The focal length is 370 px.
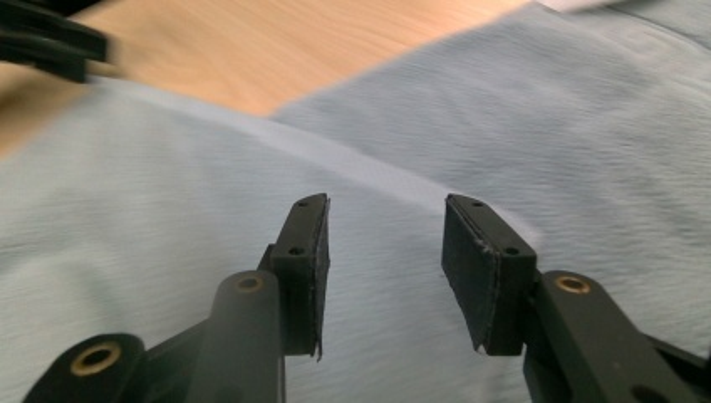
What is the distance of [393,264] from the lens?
16.9 cm

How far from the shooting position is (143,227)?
0.207m

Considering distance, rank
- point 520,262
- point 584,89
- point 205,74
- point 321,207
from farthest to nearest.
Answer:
1. point 205,74
2. point 584,89
3. point 321,207
4. point 520,262

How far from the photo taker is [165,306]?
6.94 inches

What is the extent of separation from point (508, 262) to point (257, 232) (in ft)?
0.478

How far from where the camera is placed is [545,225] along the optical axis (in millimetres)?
167

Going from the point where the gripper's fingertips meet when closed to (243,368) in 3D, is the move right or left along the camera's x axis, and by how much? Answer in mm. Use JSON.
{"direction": "left", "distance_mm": 24}

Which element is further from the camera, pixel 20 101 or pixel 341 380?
pixel 20 101

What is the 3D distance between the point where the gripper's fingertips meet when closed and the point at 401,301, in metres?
0.061

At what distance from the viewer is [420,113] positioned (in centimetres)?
22.1

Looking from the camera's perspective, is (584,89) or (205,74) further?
(205,74)

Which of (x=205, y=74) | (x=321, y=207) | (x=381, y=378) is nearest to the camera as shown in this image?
(x=321, y=207)

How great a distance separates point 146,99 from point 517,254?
294 mm

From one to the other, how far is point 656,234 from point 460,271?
12.4 centimetres

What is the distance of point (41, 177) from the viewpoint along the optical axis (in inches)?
9.68

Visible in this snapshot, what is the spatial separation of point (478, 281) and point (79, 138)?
11.80 inches

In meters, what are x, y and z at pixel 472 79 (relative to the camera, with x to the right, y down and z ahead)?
(0.074, -0.077, 0.231)

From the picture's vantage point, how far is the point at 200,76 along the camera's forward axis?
284 millimetres

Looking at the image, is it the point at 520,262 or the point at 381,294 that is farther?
the point at 381,294

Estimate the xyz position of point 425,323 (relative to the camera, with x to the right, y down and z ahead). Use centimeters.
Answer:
(2.9, 5.1, 15.2)

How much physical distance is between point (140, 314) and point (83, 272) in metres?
0.050

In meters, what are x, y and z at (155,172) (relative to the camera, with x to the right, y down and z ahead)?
(-0.127, -0.018, 0.230)

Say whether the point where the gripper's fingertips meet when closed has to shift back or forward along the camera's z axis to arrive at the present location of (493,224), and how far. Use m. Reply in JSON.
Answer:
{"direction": "back", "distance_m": 0.028}

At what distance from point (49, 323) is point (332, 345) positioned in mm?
147

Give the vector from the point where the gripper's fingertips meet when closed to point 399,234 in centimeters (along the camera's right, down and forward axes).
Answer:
(1.3, 0.9, 6.5)

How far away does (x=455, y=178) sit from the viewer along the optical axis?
189 mm

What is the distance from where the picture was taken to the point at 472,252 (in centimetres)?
8.4
